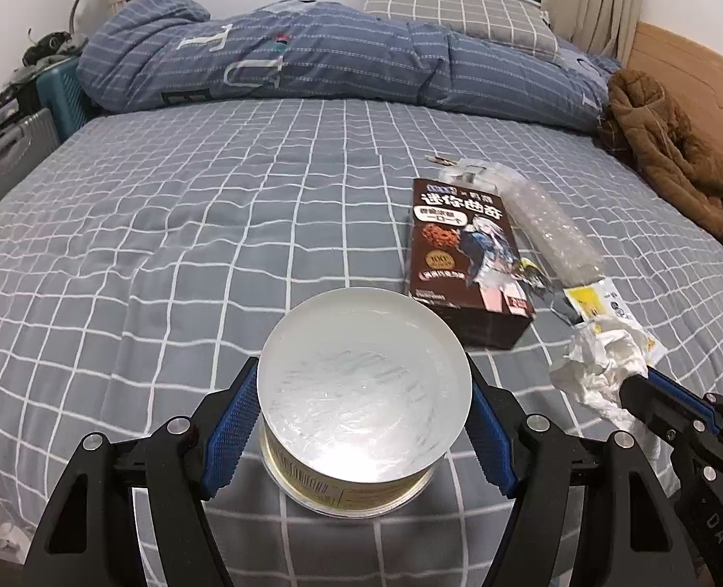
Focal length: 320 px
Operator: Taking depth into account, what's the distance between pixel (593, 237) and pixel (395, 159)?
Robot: about 303mm
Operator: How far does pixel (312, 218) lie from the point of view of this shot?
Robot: about 314mm
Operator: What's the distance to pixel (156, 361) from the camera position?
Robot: about 191mm
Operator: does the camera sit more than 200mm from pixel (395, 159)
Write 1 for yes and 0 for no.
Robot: 1
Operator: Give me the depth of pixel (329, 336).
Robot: about 96mm
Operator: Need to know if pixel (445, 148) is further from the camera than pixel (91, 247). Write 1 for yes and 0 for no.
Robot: 1
